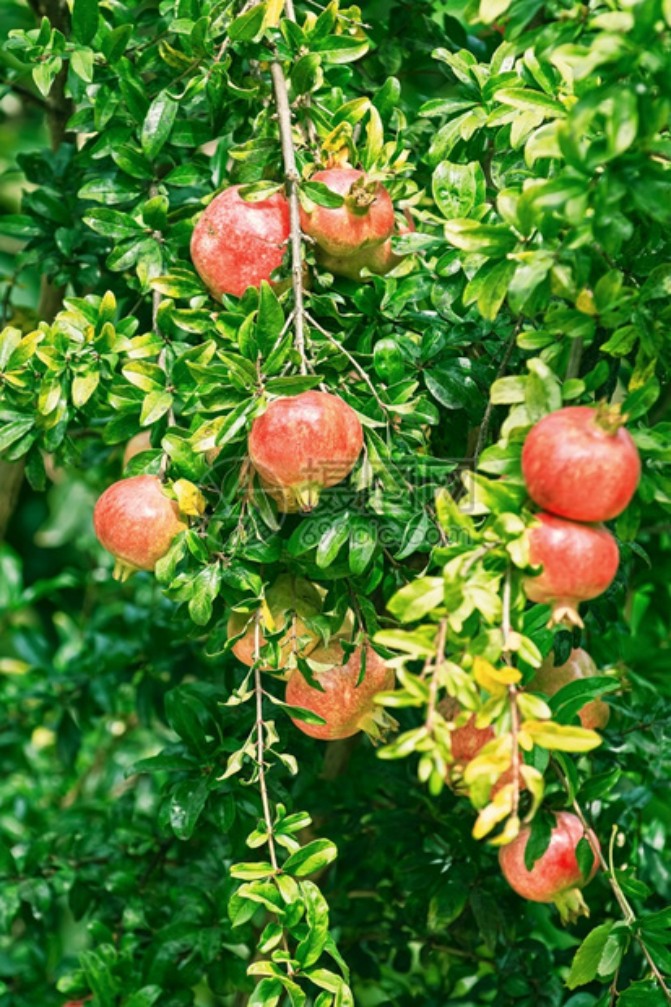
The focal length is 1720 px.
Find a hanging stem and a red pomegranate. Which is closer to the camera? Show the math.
Hanging stem: pixel (293, 200), depth ≈ 133.7 cm
Red pomegranate: pixel (580, 463), depth ≈ 112.8 cm
Comparison: 112.8 < 133.7
Closer: red pomegranate
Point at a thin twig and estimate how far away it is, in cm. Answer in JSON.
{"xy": [260, 752], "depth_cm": 131.3}
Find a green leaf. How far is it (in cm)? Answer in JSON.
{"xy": [314, 924], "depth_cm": 129.3}
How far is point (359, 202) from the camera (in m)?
1.34
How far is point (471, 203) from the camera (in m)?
1.39
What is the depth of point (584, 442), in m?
1.14
